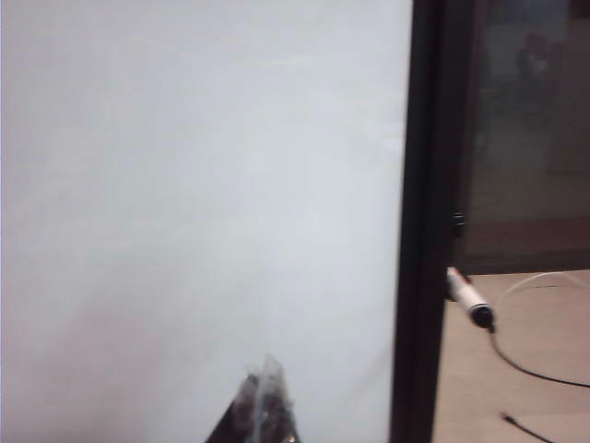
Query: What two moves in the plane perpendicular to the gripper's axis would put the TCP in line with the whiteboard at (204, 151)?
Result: 6.4 cm to the left, then 3.3 cm down
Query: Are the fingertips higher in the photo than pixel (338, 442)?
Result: yes
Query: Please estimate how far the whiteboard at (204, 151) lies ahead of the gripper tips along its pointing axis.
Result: approx. 21.8 cm
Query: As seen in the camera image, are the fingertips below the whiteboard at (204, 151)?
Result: yes
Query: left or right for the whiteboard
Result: left
